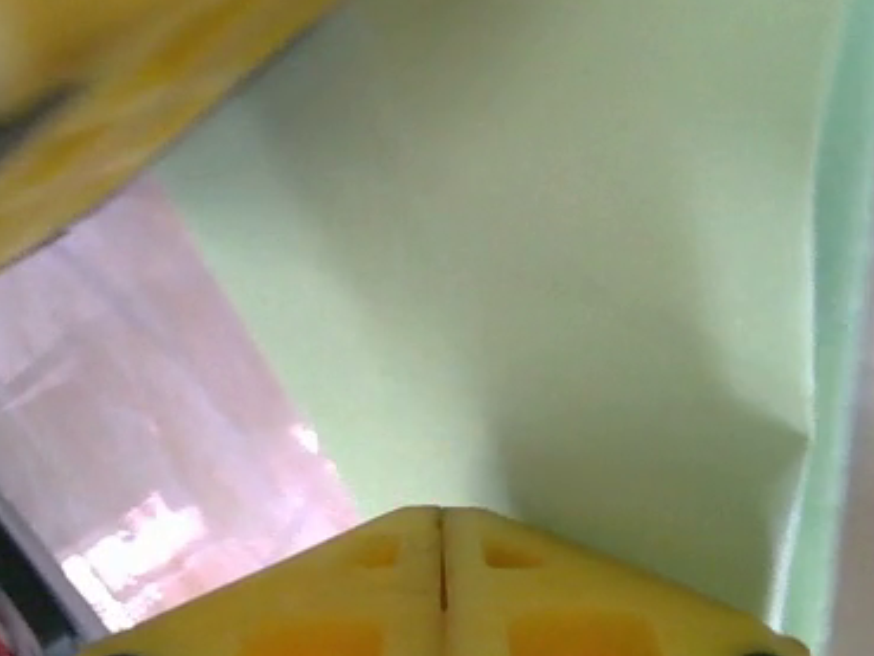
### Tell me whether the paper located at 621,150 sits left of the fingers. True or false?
false

